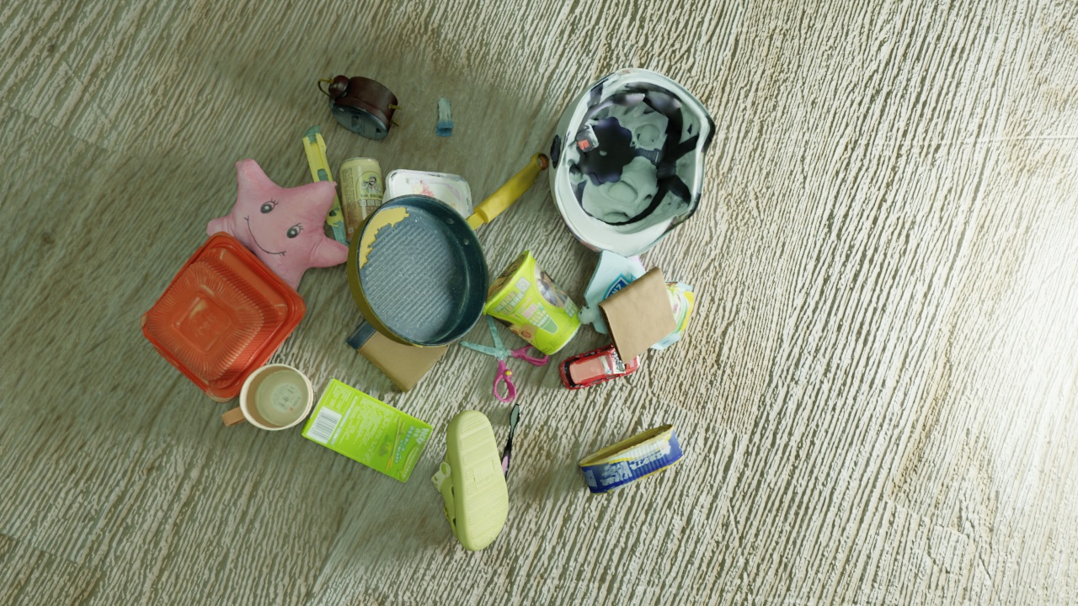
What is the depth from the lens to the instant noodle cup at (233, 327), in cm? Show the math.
Opposite edges: (267, 267), (177, 369)
Physical span across the line of sight ≈ 17.7 cm
Span in the image = √((267 - 177)² + (369 - 267)²) = 136 px
Focal length ≈ 770 px
Depth = focal length × physical span / span in the image = 770 × 17.7 / 136 = 100.2 cm
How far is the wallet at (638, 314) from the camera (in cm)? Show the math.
Opposite edges: (658, 267), (625, 363)
Physical span across the line of sight ≈ 14.0 cm
Span in the image = √((658 - 625)² + (363 - 267)²) = 102 px
Depth = focal length × physical span / span in the image = 770 × 14.0 / 102 = 105.7 cm
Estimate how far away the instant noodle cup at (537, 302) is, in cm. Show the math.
Opposite edges: (498, 276), (567, 344)
Physical span across the line of sight ≈ 13.6 cm
Span in the image = √((567 - 498)² + (344 - 276)²) = 97 px
Depth = focal length × physical span / span in the image = 770 × 13.6 / 97 = 108.0 cm
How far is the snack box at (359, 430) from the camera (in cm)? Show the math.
Opposite edges: (315, 406), (420, 456)
Physical span across the line of sight ≈ 15.7 cm
Span in the image = √((420 - 315)² + (456 - 406)²) = 116 px
Depth = focal length × physical span / span in the image = 770 × 15.7 / 116 = 104.2 cm
